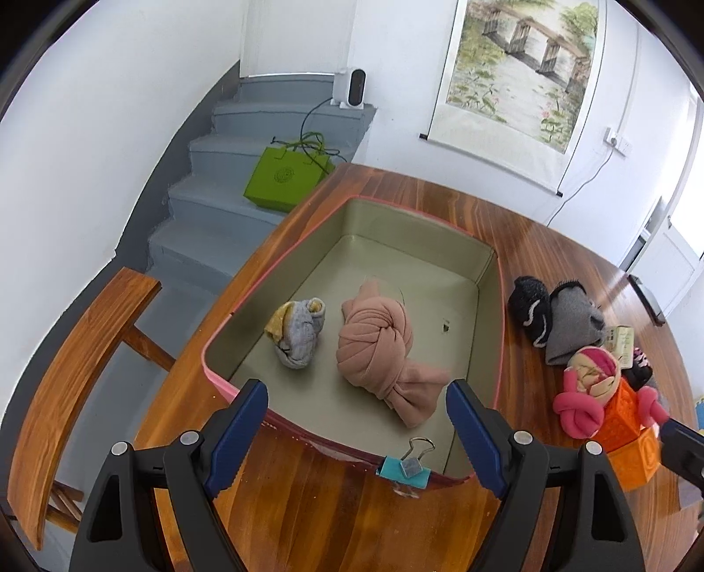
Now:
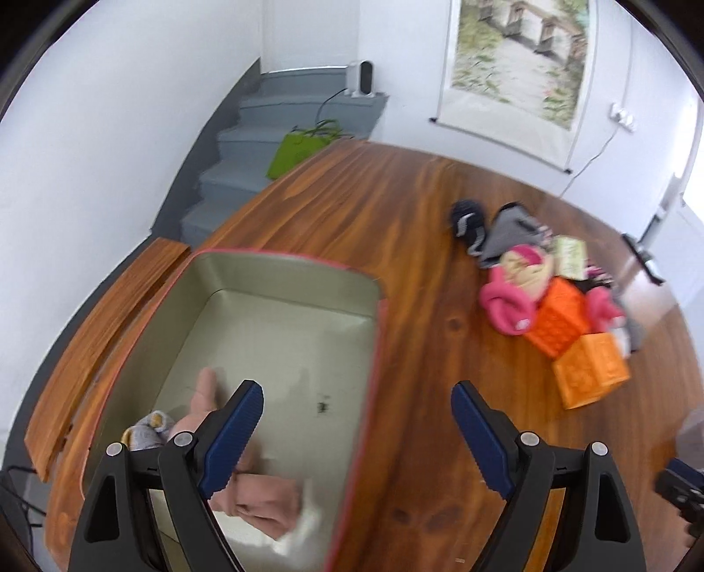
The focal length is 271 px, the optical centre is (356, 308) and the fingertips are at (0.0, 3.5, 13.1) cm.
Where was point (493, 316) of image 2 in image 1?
[565, 423]
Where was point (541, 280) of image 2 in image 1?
[613, 391]
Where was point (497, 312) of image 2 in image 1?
[570, 420]
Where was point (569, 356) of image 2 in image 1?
[621, 453]
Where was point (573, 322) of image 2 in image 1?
[630, 426]
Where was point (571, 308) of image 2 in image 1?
[628, 410]
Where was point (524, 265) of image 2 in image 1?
[598, 374]
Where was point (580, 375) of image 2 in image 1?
[628, 470]
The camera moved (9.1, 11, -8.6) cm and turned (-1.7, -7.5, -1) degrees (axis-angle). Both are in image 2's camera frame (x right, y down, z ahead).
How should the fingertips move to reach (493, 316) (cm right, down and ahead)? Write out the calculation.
Match in image 1: (565, 423)
Lens distortion: too large to triangulate
Estimated depth: about 25.0 cm
Right of the camera: about 14.0 cm
Down from the camera: about 0.8 cm
Offset = (right, down, depth) - fingertips = (14.0, 0.8, 25.0) - (0.0, 3.5, 13.1) = (14.0, -2.7, 11.9) cm
Would the fingertips close on that exact spot? no
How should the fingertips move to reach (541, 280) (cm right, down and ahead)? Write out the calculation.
Match in image 1: (613, 391)
Lens distortion: too large to triangulate
Estimated depth: about 22.6 cm
Right of the camera: about 18.7 cm
Down from the camera: about -2.8 cm
Offset = (right, down, depth) - fingertips = (18.7, -2.8, 22.6) - (0.0, 3.5, 13.1) = (18.7, -6.3, 9.5) cm
Would the fingertips close on that exact spot? no
